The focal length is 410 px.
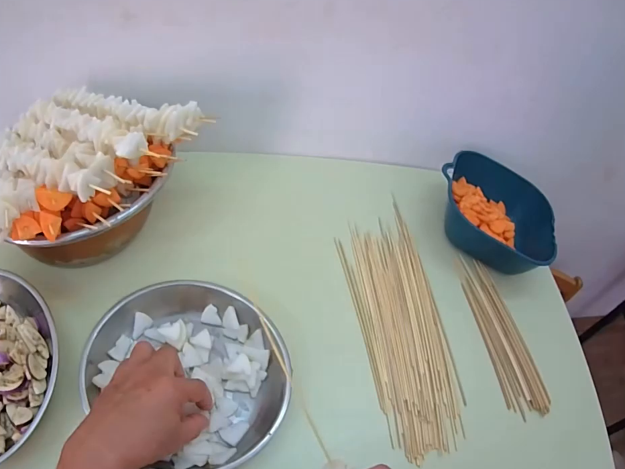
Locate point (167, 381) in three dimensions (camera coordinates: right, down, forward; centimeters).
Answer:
(-11.8, 11.9, 30.7)

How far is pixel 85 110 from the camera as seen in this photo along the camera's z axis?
42.5cm

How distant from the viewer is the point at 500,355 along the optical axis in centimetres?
51.1

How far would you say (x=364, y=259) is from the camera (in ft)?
1.843

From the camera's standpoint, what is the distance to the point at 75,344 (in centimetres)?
36.4

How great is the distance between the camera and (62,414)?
308mm

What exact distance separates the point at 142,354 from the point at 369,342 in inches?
10.41

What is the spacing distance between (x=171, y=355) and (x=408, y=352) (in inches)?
11.04

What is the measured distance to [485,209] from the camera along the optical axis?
0.636m

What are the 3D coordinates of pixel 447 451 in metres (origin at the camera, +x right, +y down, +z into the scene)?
(0.164, 0.243, 0.413)

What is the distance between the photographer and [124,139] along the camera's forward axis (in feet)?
1.159

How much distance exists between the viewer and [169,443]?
29.2 cm

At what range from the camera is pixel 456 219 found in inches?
23.17

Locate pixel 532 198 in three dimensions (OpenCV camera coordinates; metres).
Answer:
(0.386, -0.073, 0.652)

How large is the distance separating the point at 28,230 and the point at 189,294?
0.211 meters

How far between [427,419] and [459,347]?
191mm
